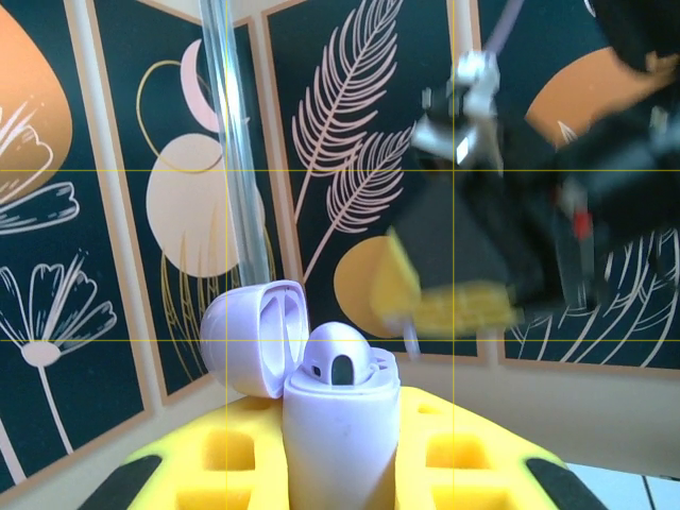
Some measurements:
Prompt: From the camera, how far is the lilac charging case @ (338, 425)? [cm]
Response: 6.4 cm

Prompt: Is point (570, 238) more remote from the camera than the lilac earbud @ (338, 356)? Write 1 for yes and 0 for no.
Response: 1

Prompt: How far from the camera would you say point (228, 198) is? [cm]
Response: 79.9 cm

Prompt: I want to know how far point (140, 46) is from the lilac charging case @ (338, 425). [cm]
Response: 74.1 cm

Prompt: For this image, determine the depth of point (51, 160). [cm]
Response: 52.0 cm

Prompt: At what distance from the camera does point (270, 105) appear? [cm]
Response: 76.0 cm

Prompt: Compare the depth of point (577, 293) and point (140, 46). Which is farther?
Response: Point (140, 46)

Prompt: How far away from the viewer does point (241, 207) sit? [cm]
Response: 80.4 cm

